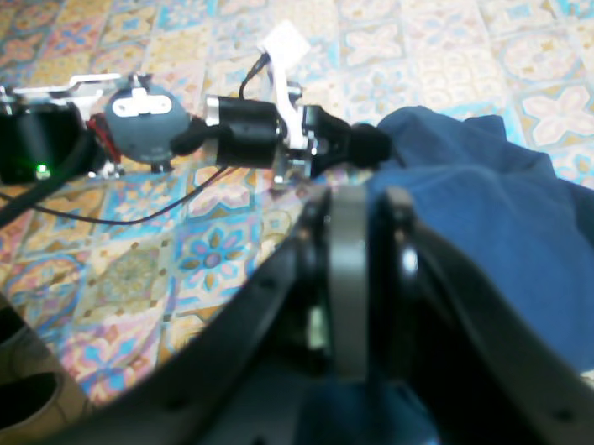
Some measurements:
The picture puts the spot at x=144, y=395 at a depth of 62 mm.
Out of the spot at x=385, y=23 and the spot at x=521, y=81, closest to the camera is the spot at x=521, y=81.
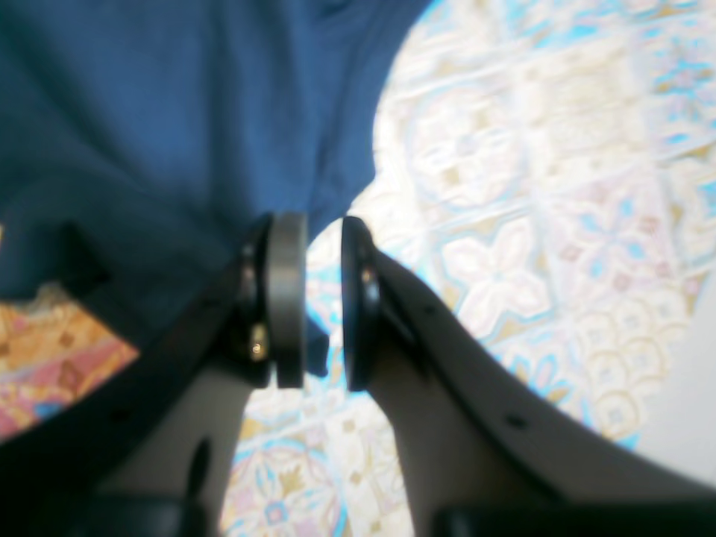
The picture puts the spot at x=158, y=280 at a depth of 209 mm.
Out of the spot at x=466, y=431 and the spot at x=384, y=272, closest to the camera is the spot at x=466, y=431.
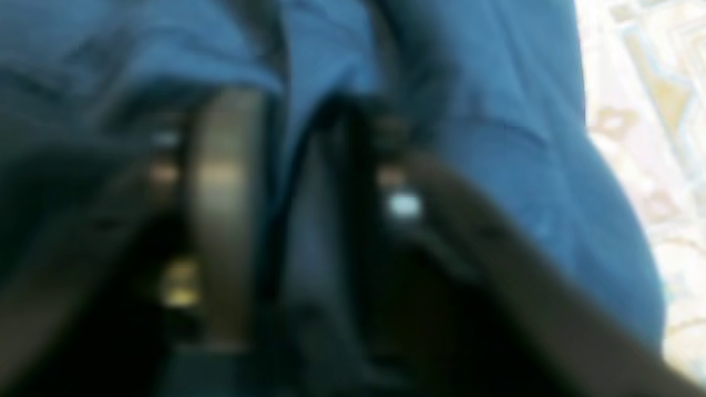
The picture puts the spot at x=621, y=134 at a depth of 229 mm.
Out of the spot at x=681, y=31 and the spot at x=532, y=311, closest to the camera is the spot at x=532, y=311.
